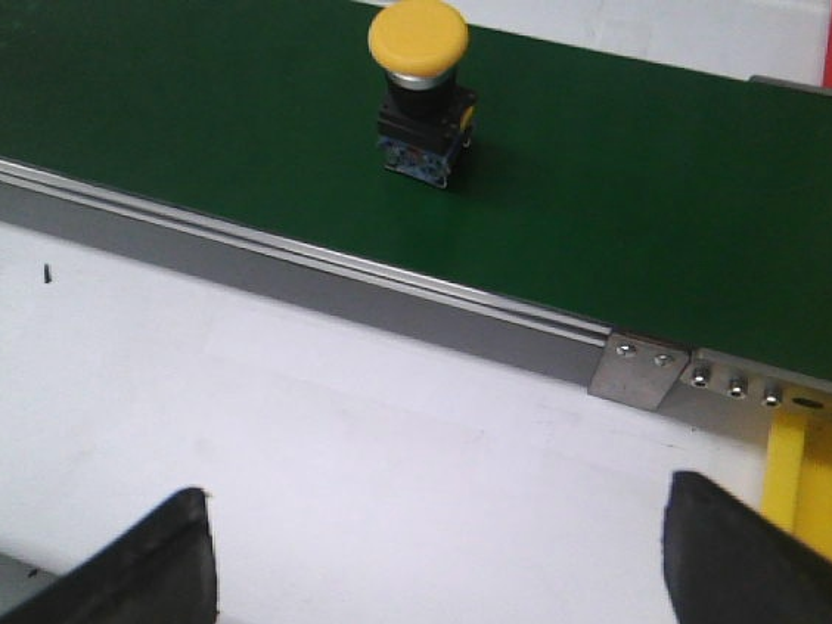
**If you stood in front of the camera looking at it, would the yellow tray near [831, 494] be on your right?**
no

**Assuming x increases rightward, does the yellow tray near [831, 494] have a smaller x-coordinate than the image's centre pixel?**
no

